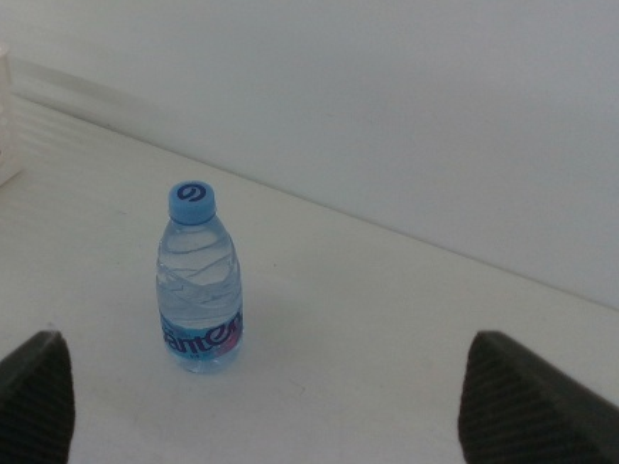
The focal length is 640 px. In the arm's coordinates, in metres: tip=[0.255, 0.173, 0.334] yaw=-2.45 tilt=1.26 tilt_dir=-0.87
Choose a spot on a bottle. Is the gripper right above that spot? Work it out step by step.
Bottle: pixel (199, 284)
Where the gripper would land: below the picture
Error right in the picture: about -0.031 m
Error up in the picture: about 0.244 m
Picture right, in the arm's axes = (cos(yaw), sin(yaw)) = (cos(-2.45), sin(-2.45)) = (-0.770, -0.638)
Picture up, in the arm's axes = (-sin(yaw), cos(yaw)) = (0.638, -0.770)
Move = error right * picture right + error up * picture up = -0.031 * (-0.770, -0.638) + 0.244 * (0.638, -0.770) = (0.180, -0.168) m
New position = tip + move = (0.255, 0.173) + (0.180, -0.168) = (0.435, 0.005) m
Distance to move = sqrt(0.180^2 + (-0.168)^2) = 0.246 m
Lined up (within 0.02 m)? 0.246 >= 0.02, so no
